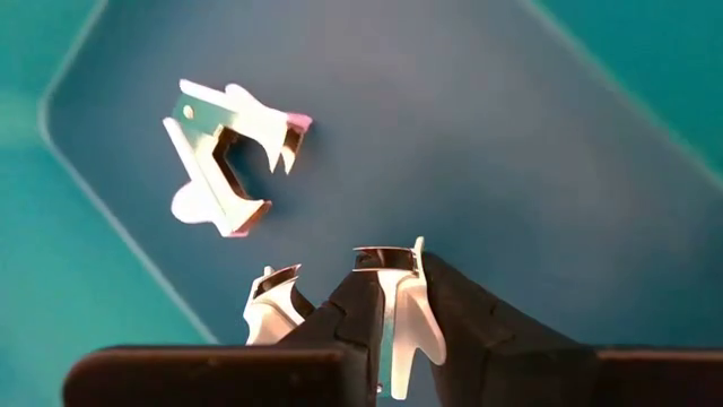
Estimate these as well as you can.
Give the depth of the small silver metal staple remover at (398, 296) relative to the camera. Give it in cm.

About 8.8 centimetres.

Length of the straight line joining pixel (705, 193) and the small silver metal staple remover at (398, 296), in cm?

About 9.1 centimetres.

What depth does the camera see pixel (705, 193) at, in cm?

About 10.0 centimetres.

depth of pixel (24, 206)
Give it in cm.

About 13.8 centimetres.

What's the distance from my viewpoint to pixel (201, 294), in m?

About 0.151 metres.

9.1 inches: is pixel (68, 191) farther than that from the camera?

No.

